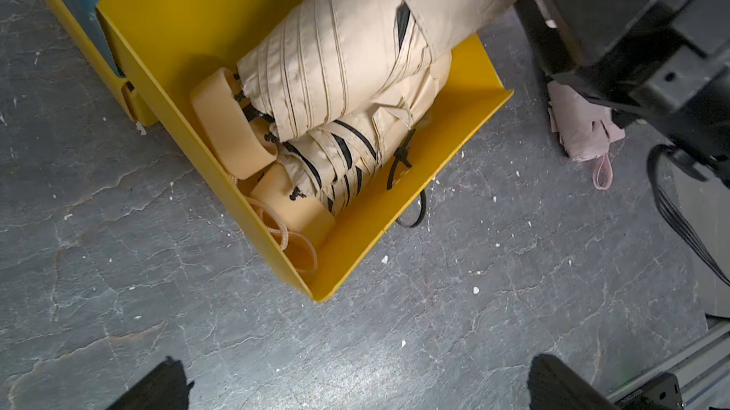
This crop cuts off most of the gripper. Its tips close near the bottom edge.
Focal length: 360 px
In the pointing direction, the distance still to close between the jaws and the cream umbrella near 347,57 is 11.1cm.
The left/right displacement of the cream umbrella near 347,57 relative to the tool tip is 0.5cm to the left.
